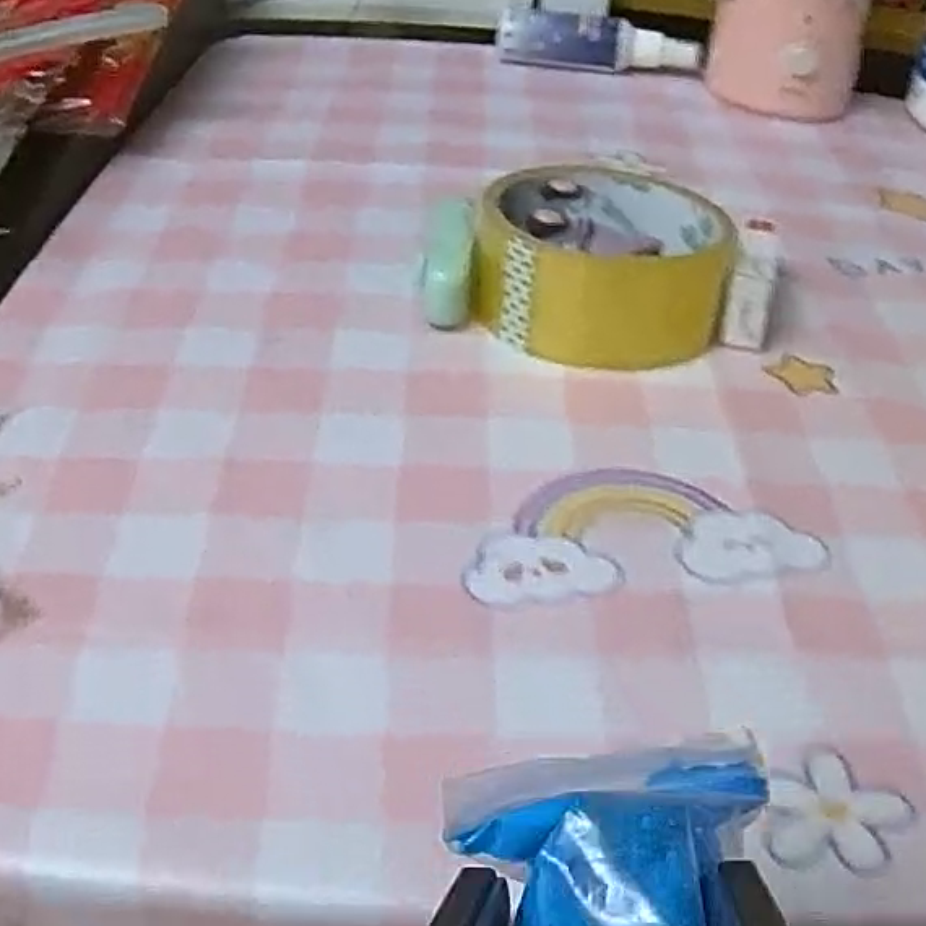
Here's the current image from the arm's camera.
Q1. If detections are sorted by top-left-origin y in ascending order, which comes first, the spray bottle seen at (x=597, y=41) or the yellow tape roll?
(a) the spray bottle
(b) the yellow tape roll
A1. (a) the spray bottle

Q2. To shove the yellow tape roll toward the middle of the image, which side of it do you press on, left or right?
(a) left
(b) right
A2. (b) right

Q3. At a constant speed, which of the yellow tape roll or the spray bottle seen at (x=597, y=41) would the camera reach sooner if heading straight for it?
(a) the yellow tape roll
(b) the spray bottle
A3. (a) the yellow tape roll

Q4. By the rule that equal-sized things look smaller with distance, which of two equal-sized objects at these positions would seem smallest, the spray bottle seen at (x=597, y=41) or the yellow tape roll?
(a) the spray bottle
(b) the yellow tape roll
A4. (a) the spray bottle

Q5. If the green eraser and the spray bottle seen at (x=597, y=41) swapped places, on which side of the green eraser would the spray bottle seen at (x=597, y=41) then be in the image, left or right?
(a) left
(b) right
A5. (a) left

Q6. Which half of the photo, right or left, would you crop off to get rid of the yellow tape roll?
(a) right
(b) left
A6. (a) right

